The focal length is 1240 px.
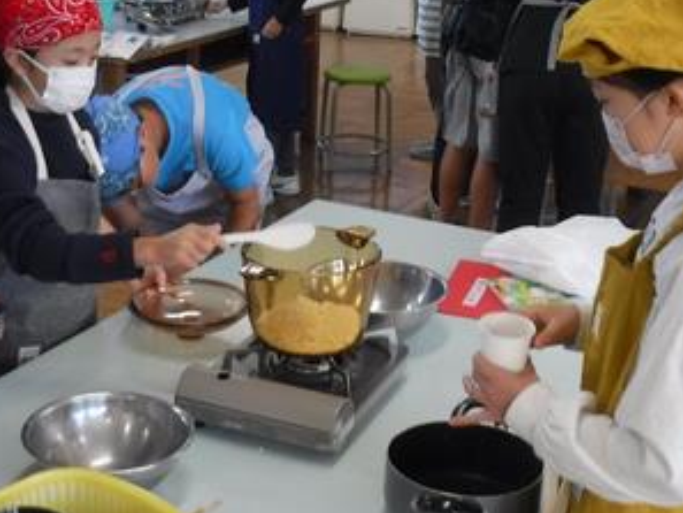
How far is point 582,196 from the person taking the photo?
3.91m

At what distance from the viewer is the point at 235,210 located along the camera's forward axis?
2757 mm

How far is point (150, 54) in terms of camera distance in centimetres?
459

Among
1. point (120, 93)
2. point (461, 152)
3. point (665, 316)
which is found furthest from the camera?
point (461, 152)

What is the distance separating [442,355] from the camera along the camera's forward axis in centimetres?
215

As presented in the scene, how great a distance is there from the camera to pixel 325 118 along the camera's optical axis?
20.7 ft

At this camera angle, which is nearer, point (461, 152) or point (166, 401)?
point (166, 401)

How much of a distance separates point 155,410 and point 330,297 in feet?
1.03

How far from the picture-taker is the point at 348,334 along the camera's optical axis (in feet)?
6.26

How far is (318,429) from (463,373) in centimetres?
42

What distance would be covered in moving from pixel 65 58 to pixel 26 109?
12cm

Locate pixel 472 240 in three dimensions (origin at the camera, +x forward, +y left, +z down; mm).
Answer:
(2718, -282, -37)

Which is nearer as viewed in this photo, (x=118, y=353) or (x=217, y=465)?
(x=217, y=465)

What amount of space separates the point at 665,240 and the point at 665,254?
0.10ft

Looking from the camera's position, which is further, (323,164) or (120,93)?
(323,164)

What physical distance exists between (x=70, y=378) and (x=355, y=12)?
6.97m

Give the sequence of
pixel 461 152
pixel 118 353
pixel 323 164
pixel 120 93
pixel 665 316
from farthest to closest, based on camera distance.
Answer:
pixel 323 164 → pixel 461 152 → pixel 120 93 → pixel 118 353 → pixel 665 316

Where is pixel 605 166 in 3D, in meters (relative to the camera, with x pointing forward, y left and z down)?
(4.33, -0.91, -0.31)

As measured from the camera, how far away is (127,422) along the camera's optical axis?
1.78 metres

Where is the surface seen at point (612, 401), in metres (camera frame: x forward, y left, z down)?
(1.56, -0.33, 0.18)

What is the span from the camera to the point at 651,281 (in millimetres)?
1511

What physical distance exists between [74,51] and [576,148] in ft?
7.12

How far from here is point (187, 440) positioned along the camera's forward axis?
1.72 metres
